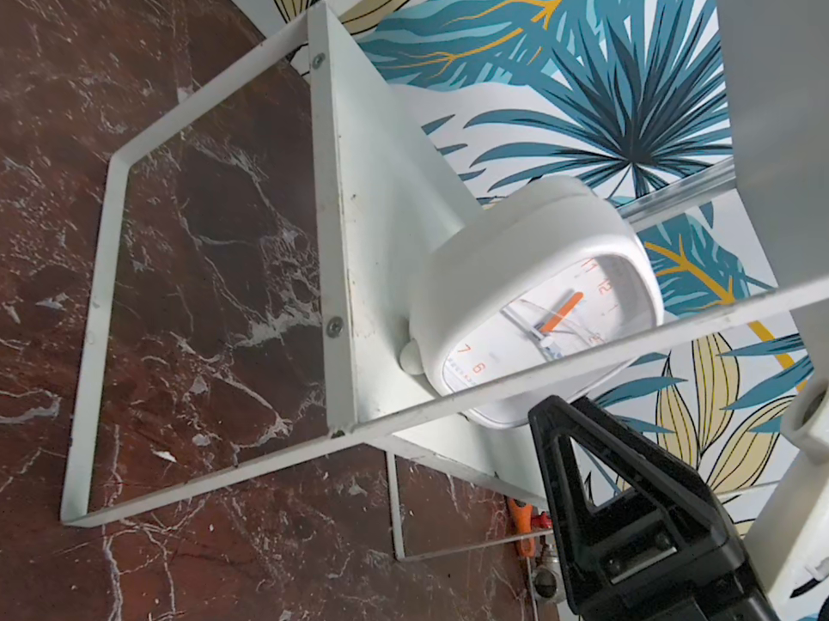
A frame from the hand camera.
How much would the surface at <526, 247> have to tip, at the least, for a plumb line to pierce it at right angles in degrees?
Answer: ~82 degrees
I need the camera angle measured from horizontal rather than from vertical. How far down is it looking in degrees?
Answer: ~23 degrees
